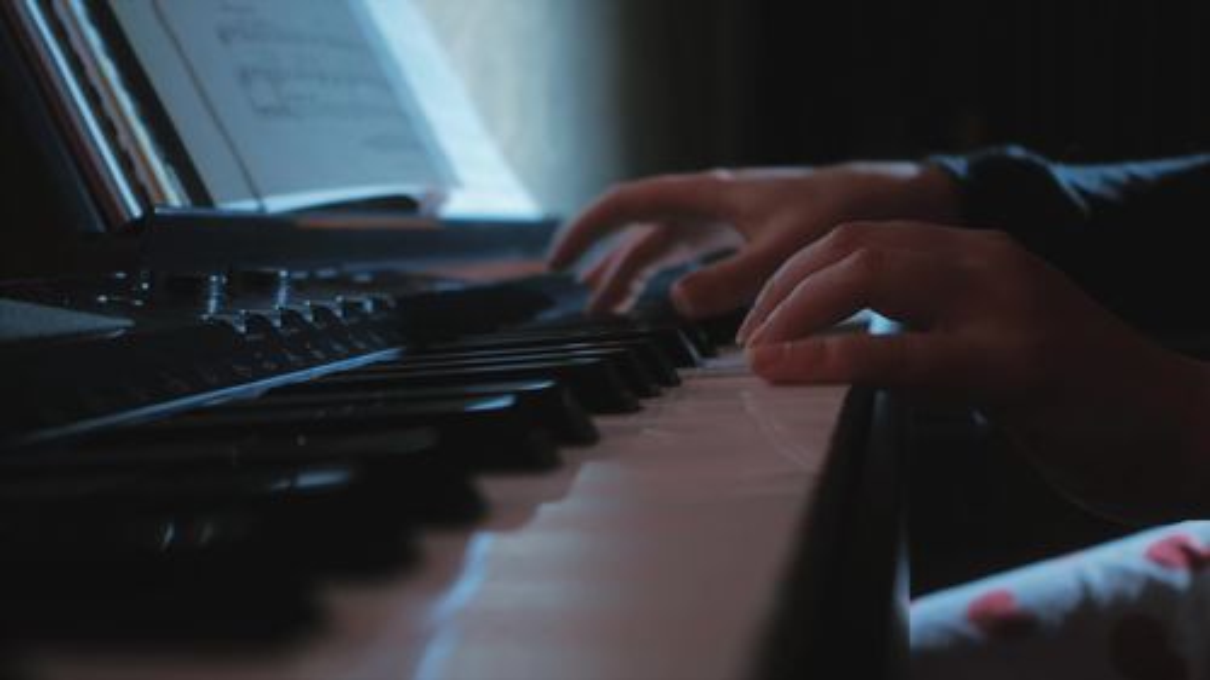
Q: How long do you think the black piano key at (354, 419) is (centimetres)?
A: 8.5 centimetres
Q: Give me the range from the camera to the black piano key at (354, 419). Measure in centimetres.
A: 37.7 centimetres
